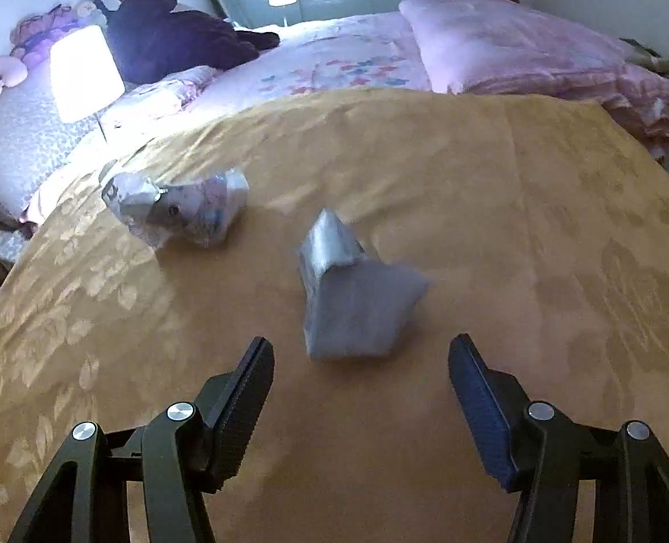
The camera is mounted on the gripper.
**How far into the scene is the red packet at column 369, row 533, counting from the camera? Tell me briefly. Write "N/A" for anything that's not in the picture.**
N/A

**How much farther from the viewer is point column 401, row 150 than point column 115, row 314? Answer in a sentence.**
Compared with point column 115, row 314, point column 401, row 150 is farther from the lens by 6.3 cm.

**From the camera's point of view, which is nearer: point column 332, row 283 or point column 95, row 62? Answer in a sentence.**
Looking at point column 332, row 283 and point column 95, row 62, the camera sits closer to point column 332, row 283.

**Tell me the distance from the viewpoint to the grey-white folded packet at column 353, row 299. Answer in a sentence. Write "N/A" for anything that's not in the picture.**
The grey-white folded packet at column 353, row 299 lies at roughly 13.1 cm from the camera.

